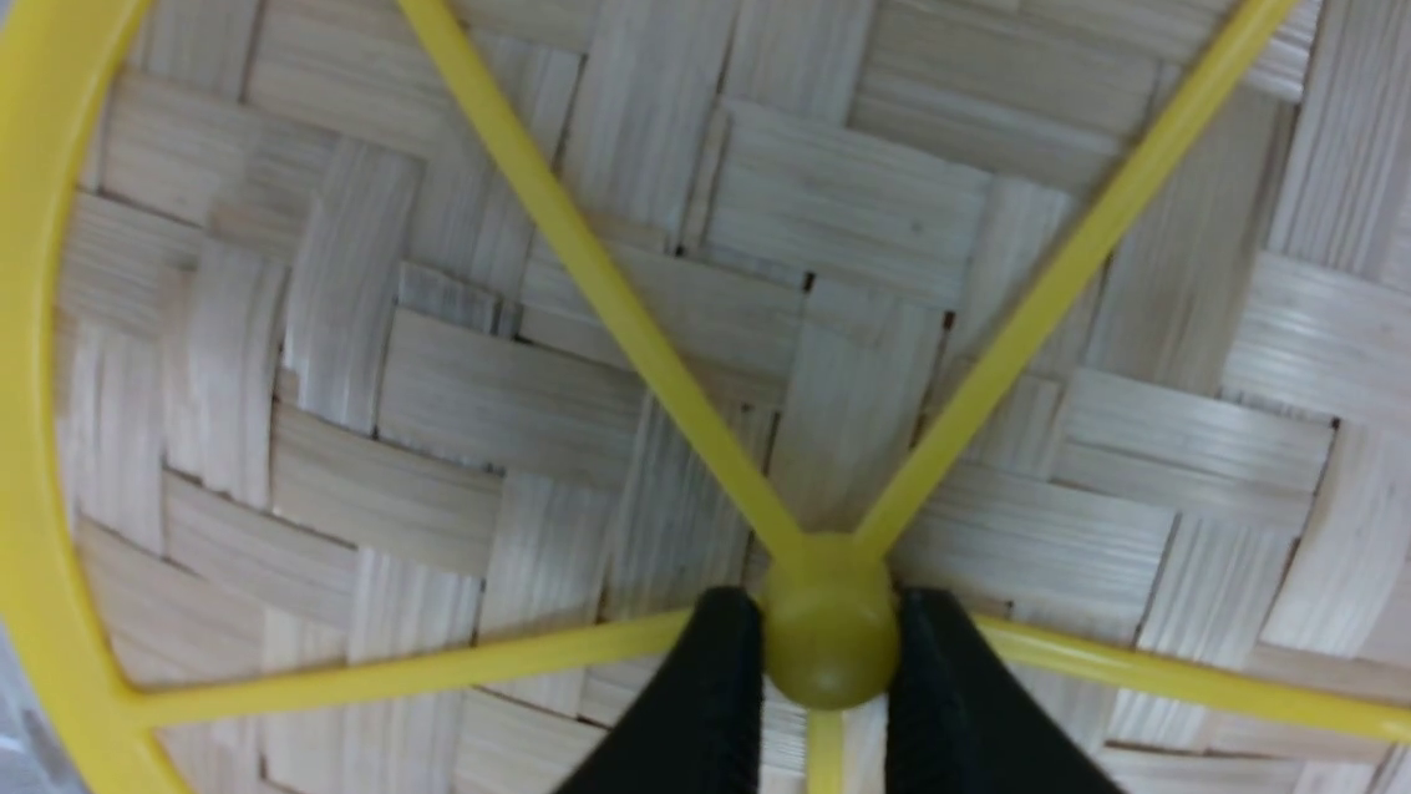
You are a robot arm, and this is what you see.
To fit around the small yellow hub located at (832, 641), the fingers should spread 0.013 meters.
